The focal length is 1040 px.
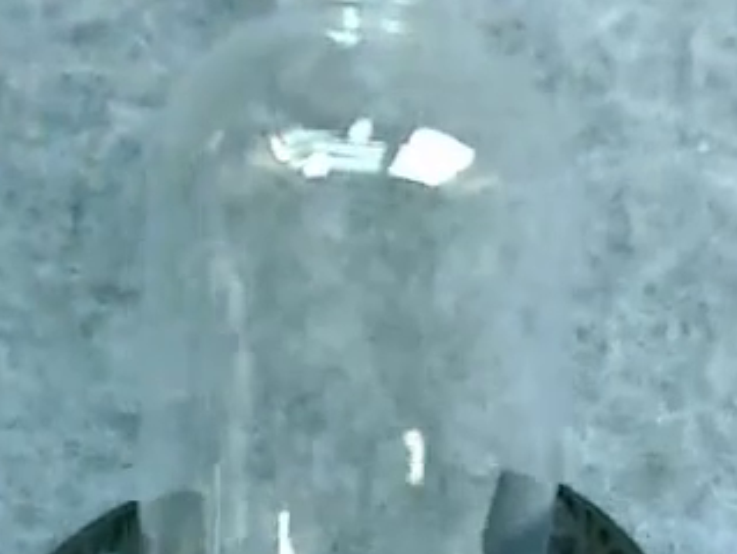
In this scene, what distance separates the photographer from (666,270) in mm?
123

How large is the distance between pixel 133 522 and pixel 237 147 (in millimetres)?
42

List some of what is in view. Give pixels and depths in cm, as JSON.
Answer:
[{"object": "single uncapped bottle", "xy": [351, 293], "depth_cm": 11.5}]

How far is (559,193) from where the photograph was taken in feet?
0.397

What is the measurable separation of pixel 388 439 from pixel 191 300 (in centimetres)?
2.7

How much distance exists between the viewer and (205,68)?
0.387ft

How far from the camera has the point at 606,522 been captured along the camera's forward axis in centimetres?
11.1

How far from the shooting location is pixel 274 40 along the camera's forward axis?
11.7 centimetres

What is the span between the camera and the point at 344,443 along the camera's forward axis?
4.60 inches

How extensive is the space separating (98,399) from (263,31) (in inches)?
1.84

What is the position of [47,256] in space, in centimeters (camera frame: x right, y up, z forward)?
(-3.7, 0.2, 12.0)

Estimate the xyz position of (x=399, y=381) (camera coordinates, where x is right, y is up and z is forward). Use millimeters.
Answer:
(4, -12, 116)

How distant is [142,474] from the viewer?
122 millimetres

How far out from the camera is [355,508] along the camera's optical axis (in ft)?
0.386

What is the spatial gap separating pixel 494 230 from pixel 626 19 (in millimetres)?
28
